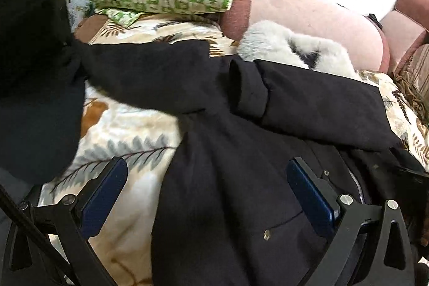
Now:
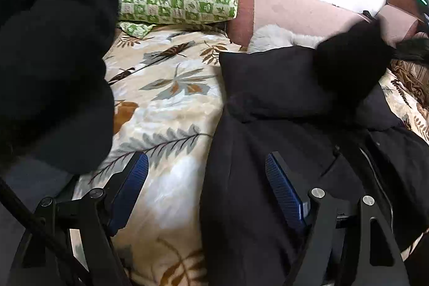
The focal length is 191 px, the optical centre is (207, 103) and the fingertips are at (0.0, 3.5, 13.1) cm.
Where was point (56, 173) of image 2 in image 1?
[14, 181]
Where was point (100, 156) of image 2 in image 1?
[63, 164]
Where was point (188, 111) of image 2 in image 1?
[159, 118]
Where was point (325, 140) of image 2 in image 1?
[312, 160]
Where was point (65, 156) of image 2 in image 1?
[25, 164]
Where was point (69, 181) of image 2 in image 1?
[31, 189]
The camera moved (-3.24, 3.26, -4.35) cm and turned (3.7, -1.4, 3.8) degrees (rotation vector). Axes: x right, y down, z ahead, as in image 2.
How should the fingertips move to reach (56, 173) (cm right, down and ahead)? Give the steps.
Same point in image 1: (14, 181)
Lens distortion: too large to triangulate
Depth ~ 16.3 cm
Right of the camera ~ -18.2 cm
Down from the camera ~ 8.4 cm
From the fingertips = (right, down, depth) - fingertips = (-18.2, 8.4, 16.3) - (0.0, 3.5, 13.1) = (-18.2, 4.9, 3.2) cm
Is that point where the fingertips would close? no
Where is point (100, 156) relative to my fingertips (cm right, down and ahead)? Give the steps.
Same point in image 1: (63, 164)
Lens distortion: too large to triangulate
Depth ~ 24.3 cm
Right of the camera ~ -16.0 cm
Down from the camera ~ 7.9 cm
From the fingertips = (right, down, depth) - fingertips = (-16.0, 7.9, 24.3) - (0.0, 3.5, 13.1) = (-16.0, 4.4, 11.2) cm
Is that point where the fingertips would close? no
